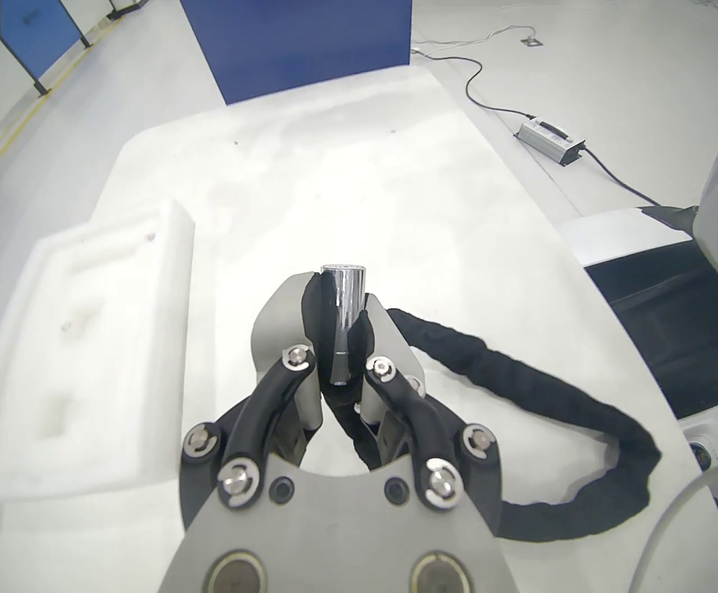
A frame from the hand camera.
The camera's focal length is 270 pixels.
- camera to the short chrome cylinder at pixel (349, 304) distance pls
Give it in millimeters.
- 115 mm
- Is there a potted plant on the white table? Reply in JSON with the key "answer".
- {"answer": "no"}
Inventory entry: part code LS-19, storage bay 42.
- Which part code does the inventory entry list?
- The part code listed is LS-19.
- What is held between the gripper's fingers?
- A shiny metal cylinder
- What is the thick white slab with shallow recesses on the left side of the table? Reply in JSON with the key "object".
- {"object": "foam tray"}
